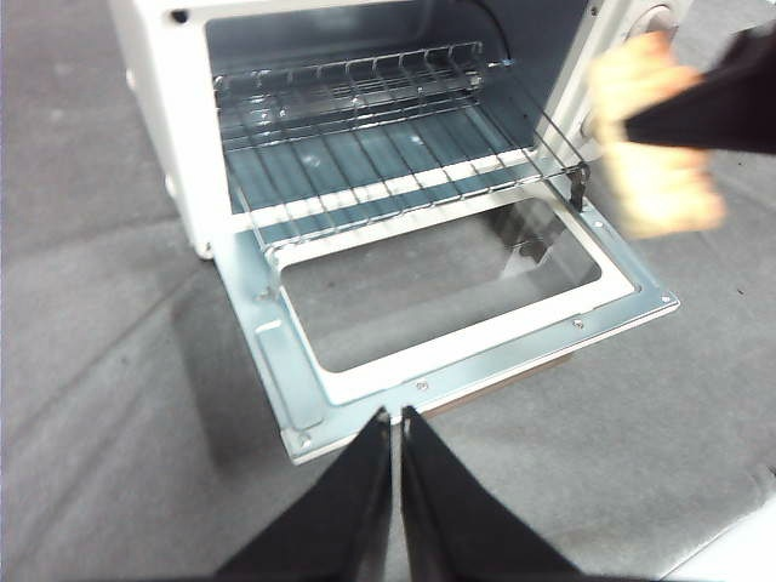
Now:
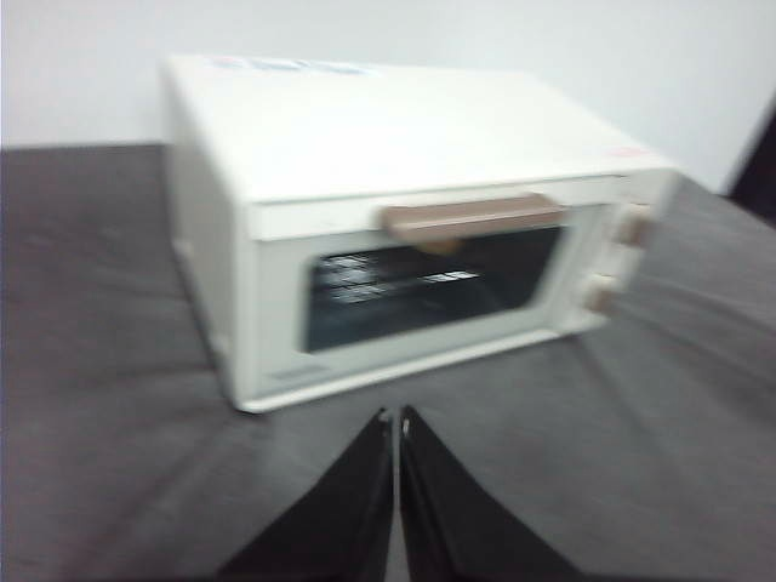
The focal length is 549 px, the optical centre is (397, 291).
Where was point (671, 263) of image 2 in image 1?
hidden
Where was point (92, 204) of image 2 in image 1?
[38, 35]
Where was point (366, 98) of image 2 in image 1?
out of view
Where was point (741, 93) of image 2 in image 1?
out of view
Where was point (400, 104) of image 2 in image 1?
out of view
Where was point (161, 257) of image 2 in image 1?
[117, 94]
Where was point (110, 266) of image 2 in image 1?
[61, 106]
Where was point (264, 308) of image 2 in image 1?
[207, 146]
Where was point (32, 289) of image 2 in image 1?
out of view
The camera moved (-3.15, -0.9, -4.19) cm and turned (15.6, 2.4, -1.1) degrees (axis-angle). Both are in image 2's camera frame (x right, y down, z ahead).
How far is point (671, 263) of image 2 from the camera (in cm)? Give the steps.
In image 1: hidden, so can't triangulate
Depth ≈ 74.8 cm
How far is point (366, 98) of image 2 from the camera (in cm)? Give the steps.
In image 1: out of view, so can't triangulate
Depth ≈ 43.0 cm
